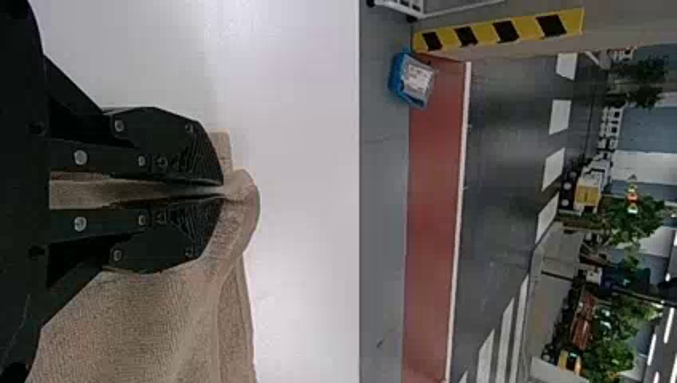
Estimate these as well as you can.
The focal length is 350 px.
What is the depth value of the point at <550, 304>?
803 cm
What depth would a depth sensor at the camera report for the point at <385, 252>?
204 cm
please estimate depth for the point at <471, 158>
296 cm
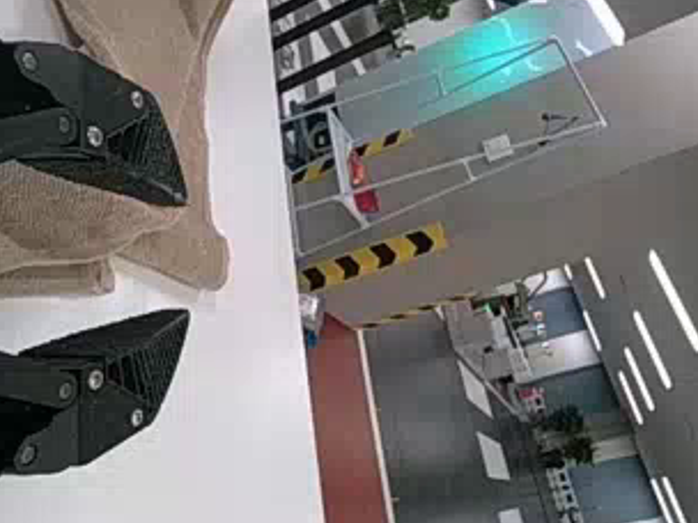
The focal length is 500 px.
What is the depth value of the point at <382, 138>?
265 cm
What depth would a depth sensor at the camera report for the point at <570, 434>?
1322 cm
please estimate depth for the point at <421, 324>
529 cm
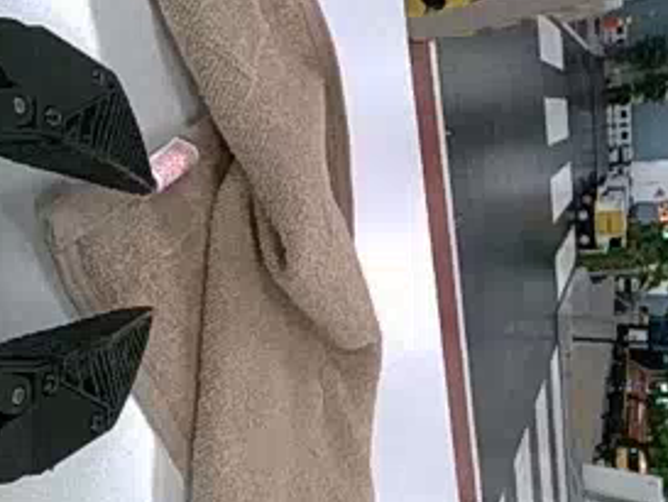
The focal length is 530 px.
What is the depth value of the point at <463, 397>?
317 cm
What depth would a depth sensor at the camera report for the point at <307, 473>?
28 cm
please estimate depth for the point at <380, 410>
40 cm
